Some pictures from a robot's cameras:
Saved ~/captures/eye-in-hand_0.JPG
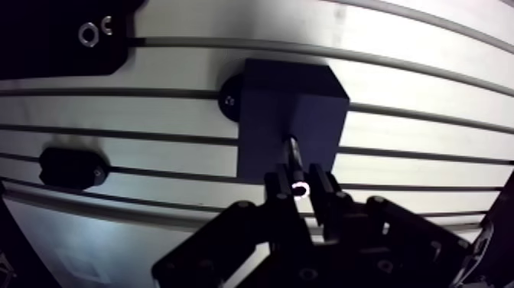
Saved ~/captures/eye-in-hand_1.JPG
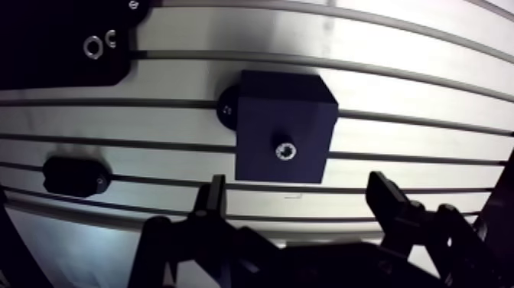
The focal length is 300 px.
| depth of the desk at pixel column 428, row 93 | 27.0 cm |
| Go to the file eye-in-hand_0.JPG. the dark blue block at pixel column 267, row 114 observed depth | 19.8 cm |
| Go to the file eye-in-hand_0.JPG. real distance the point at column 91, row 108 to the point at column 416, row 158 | 36.6 cm |
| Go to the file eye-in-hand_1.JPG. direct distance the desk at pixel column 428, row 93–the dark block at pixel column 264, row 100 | 19.7 cm |
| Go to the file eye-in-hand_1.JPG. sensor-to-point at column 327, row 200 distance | 34.8 cm |
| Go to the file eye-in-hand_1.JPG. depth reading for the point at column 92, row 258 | 41.1 cm |
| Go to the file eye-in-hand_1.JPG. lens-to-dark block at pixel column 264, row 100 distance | 20.8 cm |
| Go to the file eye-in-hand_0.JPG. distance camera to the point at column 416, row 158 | 29.9 cm |
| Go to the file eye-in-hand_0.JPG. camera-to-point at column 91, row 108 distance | 27.9 cm |
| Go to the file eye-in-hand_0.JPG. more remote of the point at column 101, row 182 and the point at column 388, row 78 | the point at column 101, row 182 |
